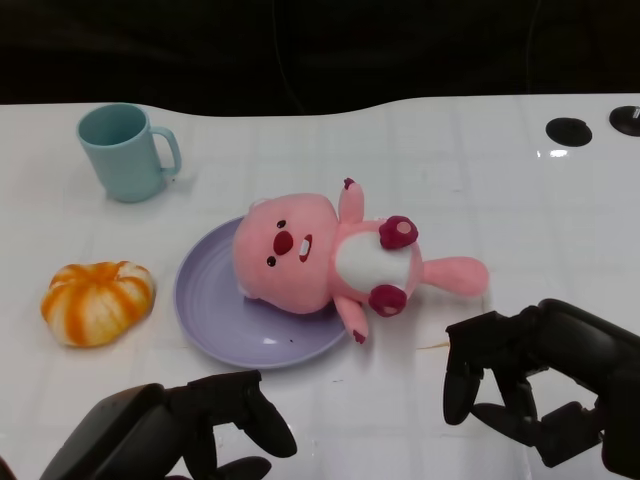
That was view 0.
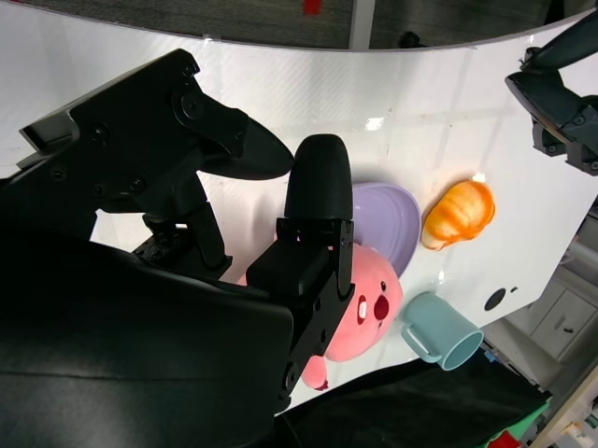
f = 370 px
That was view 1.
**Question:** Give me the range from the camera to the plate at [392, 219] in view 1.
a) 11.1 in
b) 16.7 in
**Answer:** b

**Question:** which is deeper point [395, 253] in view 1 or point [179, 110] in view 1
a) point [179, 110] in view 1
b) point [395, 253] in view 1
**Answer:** b

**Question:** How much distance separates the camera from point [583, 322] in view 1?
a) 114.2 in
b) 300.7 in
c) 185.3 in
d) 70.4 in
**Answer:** d

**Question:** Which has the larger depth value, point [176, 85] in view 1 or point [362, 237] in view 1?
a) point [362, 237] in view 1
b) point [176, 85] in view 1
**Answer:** a

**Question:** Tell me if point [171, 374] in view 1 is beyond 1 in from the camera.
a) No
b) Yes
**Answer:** b

